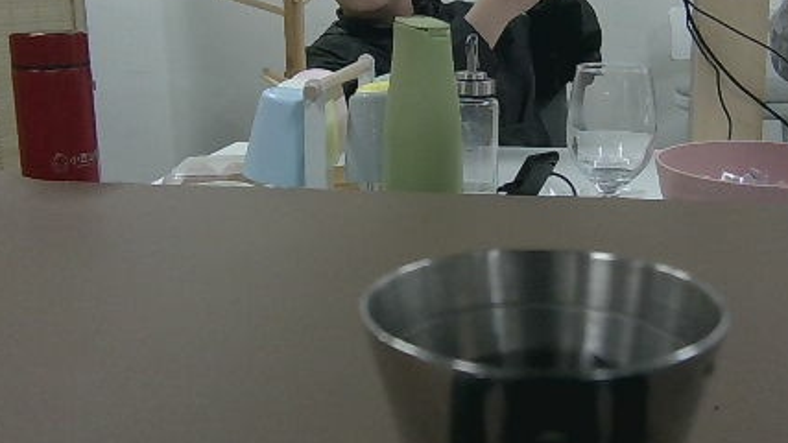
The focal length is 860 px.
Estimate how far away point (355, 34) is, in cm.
149.2
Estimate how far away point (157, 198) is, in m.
0.664
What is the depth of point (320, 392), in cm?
35.9
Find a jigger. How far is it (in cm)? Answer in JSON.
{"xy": [558, 425], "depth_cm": 17.5}
